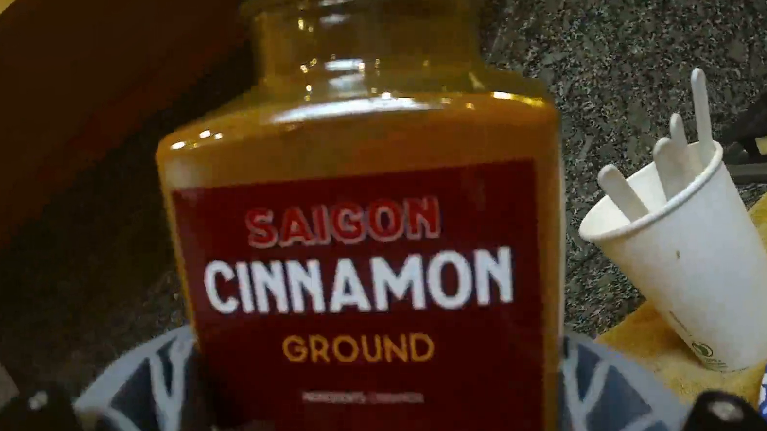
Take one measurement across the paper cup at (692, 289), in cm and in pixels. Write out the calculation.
True size ≈ 12.5 cm
Edges: (641, 169), (728, 371)
Size in the image = √((728 - 641)² + (371 - 169)²) = 220 px
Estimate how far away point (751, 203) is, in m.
0.376
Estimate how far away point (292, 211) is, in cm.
8.1
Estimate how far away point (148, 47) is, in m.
0.450
